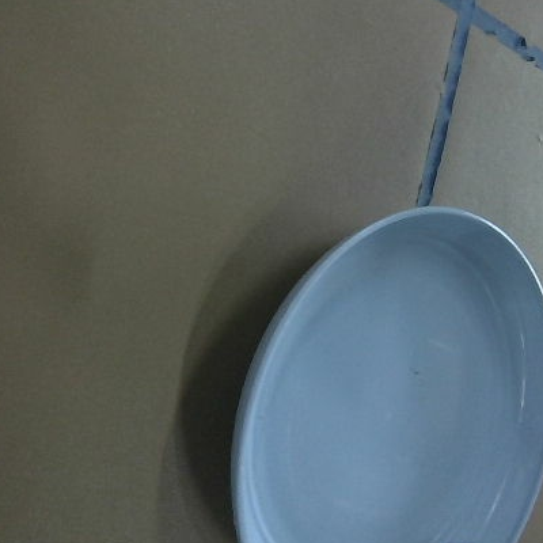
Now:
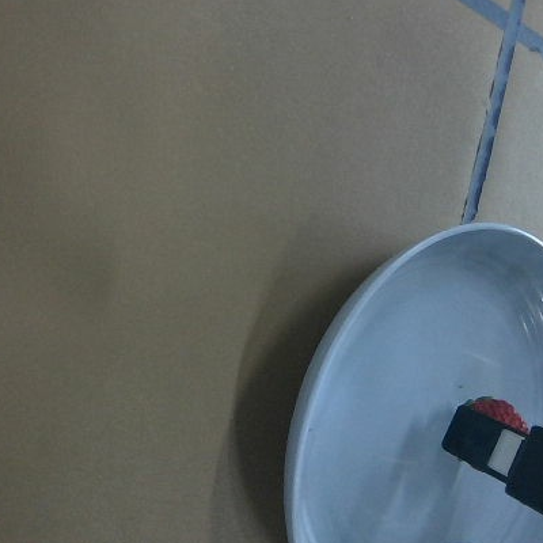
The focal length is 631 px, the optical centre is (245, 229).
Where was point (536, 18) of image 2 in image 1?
[492, 0]
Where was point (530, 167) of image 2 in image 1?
[486, 152]
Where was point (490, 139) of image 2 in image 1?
[445, 123]
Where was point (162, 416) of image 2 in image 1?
[101, 405]
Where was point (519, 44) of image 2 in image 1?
[473, 26]
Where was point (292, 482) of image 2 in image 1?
[235, 471]
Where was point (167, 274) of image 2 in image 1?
[105, 261]
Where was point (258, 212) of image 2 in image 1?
[201, 197]
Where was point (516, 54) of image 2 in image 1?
[471, 37]
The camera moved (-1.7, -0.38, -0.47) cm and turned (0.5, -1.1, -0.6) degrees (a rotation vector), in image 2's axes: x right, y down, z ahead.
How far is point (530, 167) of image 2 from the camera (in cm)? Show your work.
In image 1: (486, 152)
Lens distortion: small
Without the rotation = (486, 152) rotated by (-0.5, 1.1, 0.6) degrees = (501, 160)
Parallax in x = 501 - 530 = -29 px
Pixels from centre = 501 - 245 = 256 px
Depth = (focal length × move right - pixels from centre × move ahead) / parallax = (631 × (-1.7) - 256 × (-0.47)) / (-29) = (-1072.7 - (-120.32)) / (-29) = -952.38 / (-29) = 32.8 cm
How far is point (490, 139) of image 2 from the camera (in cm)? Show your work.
In image 1: (445, 123)
Lens distortion: small
Without the rotation = (445, 123) rotated by (-0.5, 1.1, 0.6) degrees = (459, 130)
Parallax in x = 459 - 490 = -31 px
Pixels from centre = 459 - 245 = 214 px
Depth = (focal length × move right - pixels from centre × move ahead) / parallax = (631 × (-1.7) - 214 × (-0.47)) / (-31) = (-1072.7 - (-100.58)) / (-31) = -972.12 / (-31) = 31.4 cm
